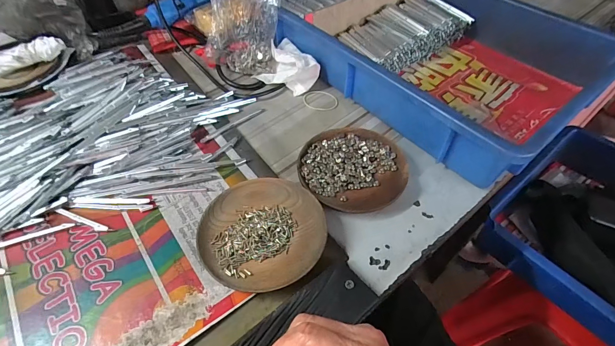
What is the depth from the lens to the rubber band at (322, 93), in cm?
45.2
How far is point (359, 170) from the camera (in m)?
0.35
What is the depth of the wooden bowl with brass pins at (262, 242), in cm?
31.2
